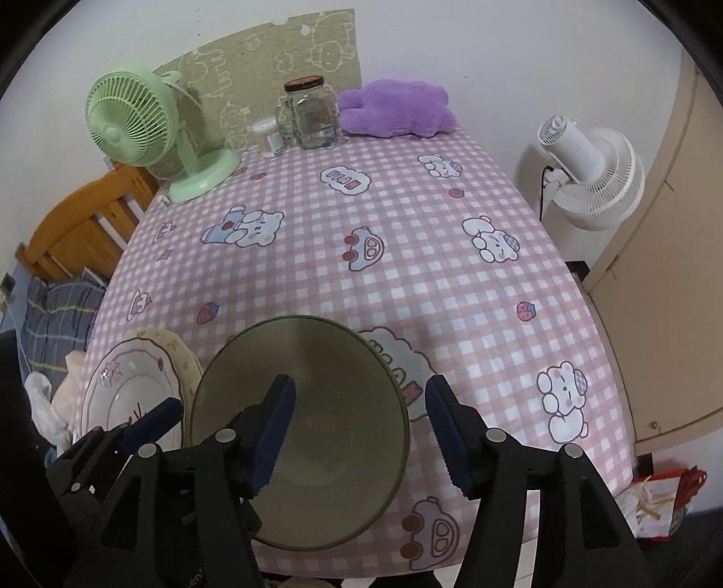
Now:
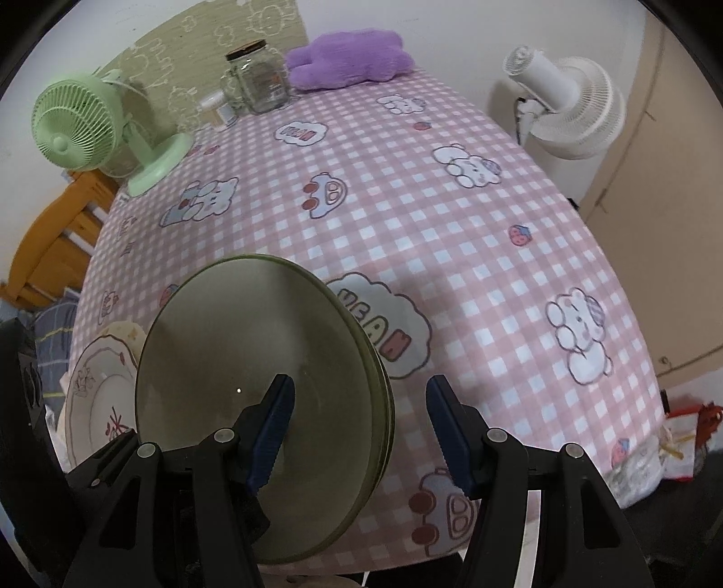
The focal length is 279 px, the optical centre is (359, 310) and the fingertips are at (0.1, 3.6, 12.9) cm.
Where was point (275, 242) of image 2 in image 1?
[315, 286]
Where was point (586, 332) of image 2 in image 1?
[569, 400]
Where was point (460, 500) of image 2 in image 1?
[443, 525]
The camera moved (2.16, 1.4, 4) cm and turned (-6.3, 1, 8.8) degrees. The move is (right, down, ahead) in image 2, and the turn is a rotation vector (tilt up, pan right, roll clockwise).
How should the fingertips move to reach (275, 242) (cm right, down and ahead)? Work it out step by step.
In image 1: (315, 286)
Lens distortion: too large to triangulate
Depth by eye ≈ 25.0 cm
Right of the camera ≈ -7.9 cm
Down from the camera ≈ -6.4 cm
From the fingertips = (right, down, depth) − fingertips = (-7.9, -6.4, 25.0) − (0.1, 3.6, 12.9) = (-8.0, -10.0, 12.1) cm
If I closed now, would that point be between the fingertips? no
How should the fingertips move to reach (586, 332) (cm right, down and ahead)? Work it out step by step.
In image 1: (569, 400)
Lens distortion: too large to triangulate
Depth by eye ≈ 17.1 cm
Right of the camera ≈ 18.6 cm
Down from the camera ≈ 1.8 cm
From the fingertips = (right, down, depth) − fingertips = (18.6, 1.8, 17.1) − (0.1, 3.6, 12.9) = (18.5, -1.8, 4.2) cm
If I closed now, would that point be between the fingertips? no
